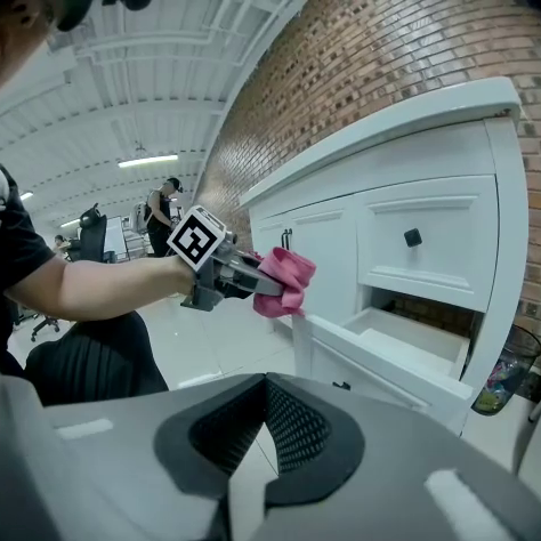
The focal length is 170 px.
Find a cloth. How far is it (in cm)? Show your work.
Location: (285, 281)
Edges: (272, 317), (291, 251)
Apparent size = sqrt((291 - 272)^2 + (317 - 251)^2) = 69 px
Actual size ≈ 11.2 cm
Depth = focal length * actual size / apparent size = 170 * 11.2 / 69 = 27.6 cm
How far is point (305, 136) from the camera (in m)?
0.933
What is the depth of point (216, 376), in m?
0.767
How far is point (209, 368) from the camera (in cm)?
82.6
